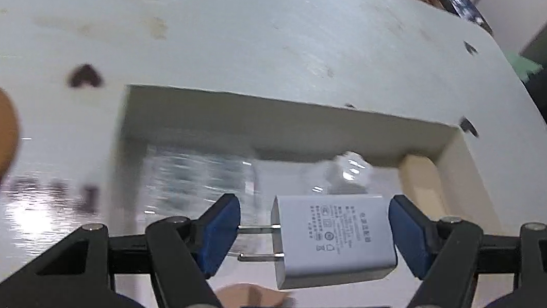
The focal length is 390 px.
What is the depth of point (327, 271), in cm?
12.6
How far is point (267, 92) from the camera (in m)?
0.326
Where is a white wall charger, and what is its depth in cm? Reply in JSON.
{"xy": [336, 240], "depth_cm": 13.3}
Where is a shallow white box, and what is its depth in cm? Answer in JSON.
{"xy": [289, 108], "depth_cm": 26.1}
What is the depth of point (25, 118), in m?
0.213
